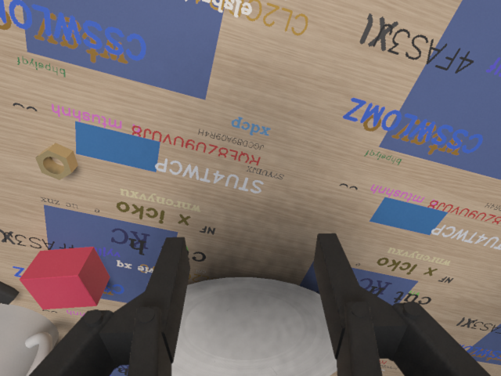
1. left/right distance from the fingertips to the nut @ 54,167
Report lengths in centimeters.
12.8 cm left
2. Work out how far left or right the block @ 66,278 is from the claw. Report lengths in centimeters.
13.5 cm left
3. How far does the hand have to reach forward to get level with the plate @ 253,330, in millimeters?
92 mm
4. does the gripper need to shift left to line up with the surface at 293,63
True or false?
false
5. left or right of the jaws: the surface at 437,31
right
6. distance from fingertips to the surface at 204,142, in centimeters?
10.1 cm
